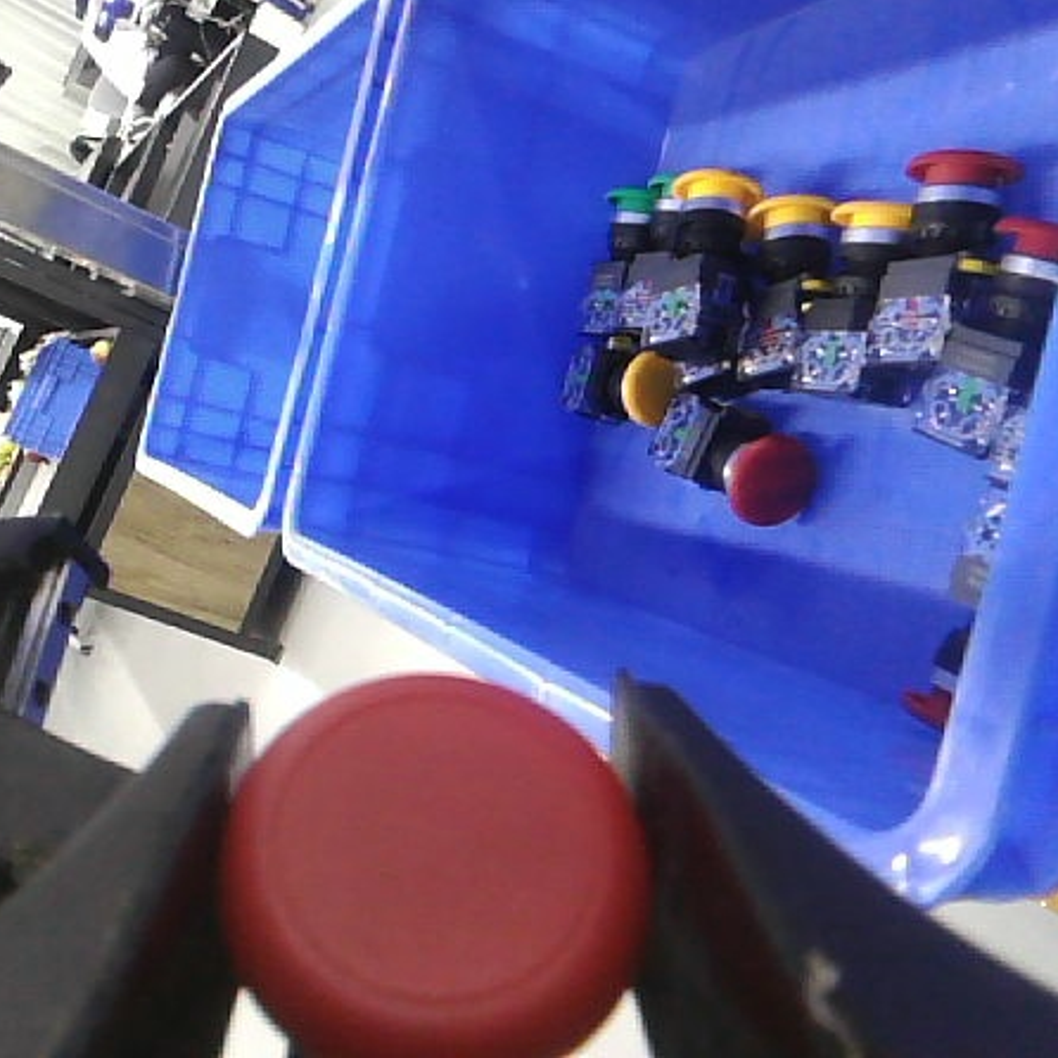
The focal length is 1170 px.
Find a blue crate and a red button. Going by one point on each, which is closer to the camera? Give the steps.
Blue crate: at (292, 138), depth ≈ 97.0 cm
Red button: at (435, 867), depth ≈ 9.1 cm
Compare the depths: 9.1 < 97.0
Closer: red button
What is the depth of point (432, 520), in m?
0.603
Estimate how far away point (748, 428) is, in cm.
50.4
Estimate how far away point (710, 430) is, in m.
0.506
